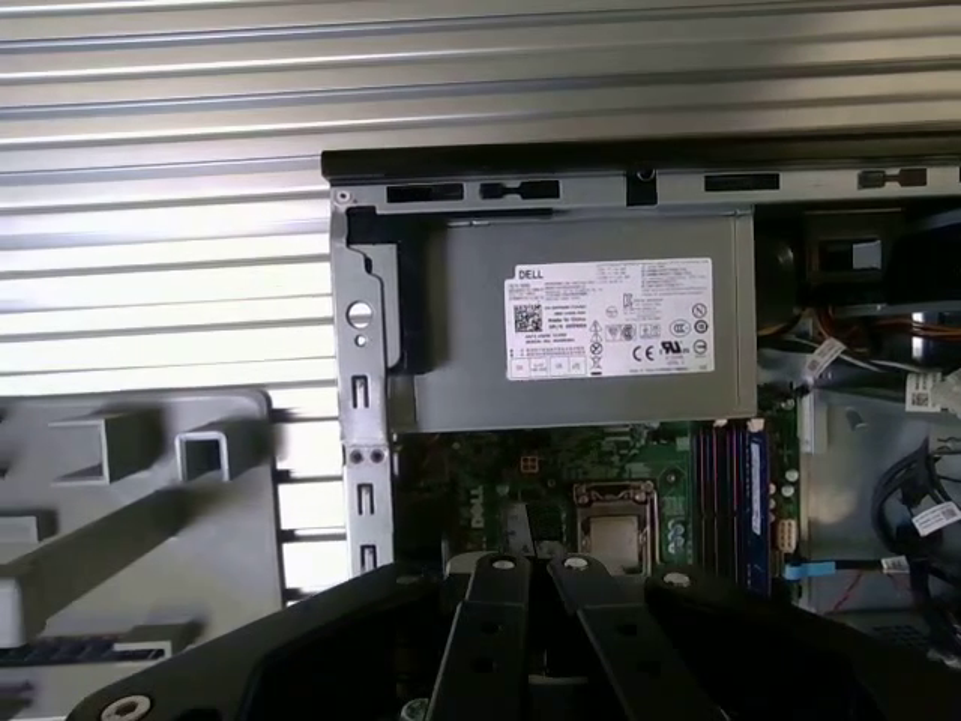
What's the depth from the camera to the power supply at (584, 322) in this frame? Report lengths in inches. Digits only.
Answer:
8.7
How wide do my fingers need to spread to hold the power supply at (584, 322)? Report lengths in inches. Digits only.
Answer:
3.1
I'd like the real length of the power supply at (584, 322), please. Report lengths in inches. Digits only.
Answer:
4.8
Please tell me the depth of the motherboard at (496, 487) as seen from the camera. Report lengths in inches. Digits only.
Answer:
14.4
